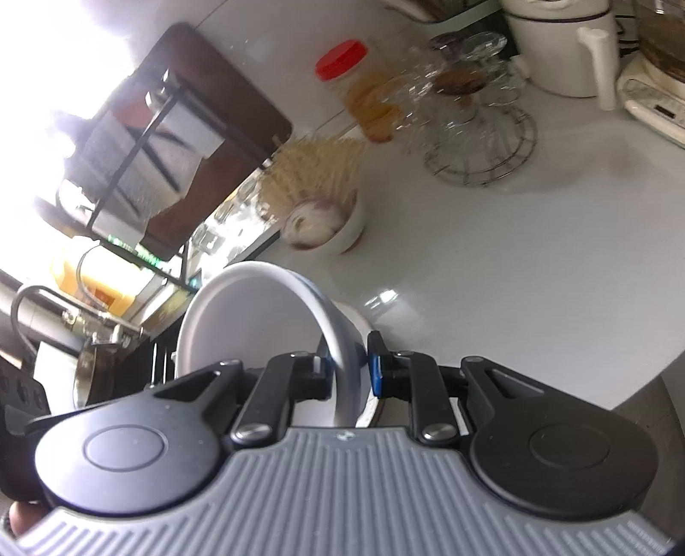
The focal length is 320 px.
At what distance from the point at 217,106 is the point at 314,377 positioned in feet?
1.562

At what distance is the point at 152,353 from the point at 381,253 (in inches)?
26.99

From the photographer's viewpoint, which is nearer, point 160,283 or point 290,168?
point 290,168

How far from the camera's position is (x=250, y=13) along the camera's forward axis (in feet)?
1.222

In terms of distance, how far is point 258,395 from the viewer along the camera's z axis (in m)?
0.070

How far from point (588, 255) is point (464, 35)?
31.1cm

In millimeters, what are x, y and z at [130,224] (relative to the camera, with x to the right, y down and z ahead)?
(-369, -71, 443)

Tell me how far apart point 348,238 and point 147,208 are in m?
0.336

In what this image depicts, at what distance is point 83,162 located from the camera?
0.333m

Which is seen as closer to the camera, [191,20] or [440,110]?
[440,110]

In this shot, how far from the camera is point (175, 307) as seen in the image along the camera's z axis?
0.691 meters

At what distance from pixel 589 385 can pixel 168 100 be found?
56.4cm

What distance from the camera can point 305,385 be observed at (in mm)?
94

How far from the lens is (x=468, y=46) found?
29.7 centimetres

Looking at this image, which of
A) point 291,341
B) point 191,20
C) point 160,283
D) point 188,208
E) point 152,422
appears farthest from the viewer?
point 160,283

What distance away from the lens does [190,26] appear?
35.9 centimetres

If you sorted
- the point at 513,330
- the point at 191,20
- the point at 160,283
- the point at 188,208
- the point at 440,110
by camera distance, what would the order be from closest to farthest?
the point at 513,330 → the point at 440,110 → the point at 191,20 → the point at 188,208 → the point at 160,283

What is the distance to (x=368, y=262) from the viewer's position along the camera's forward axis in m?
0.407

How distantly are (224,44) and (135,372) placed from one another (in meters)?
0.846

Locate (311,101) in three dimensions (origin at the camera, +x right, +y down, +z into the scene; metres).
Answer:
(-0.066, -0.299, 0.519)

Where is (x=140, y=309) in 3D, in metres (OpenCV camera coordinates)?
(-0.646, 0.135, 0.830)

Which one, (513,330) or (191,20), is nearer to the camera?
(513,330)

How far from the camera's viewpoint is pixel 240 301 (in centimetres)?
17.1
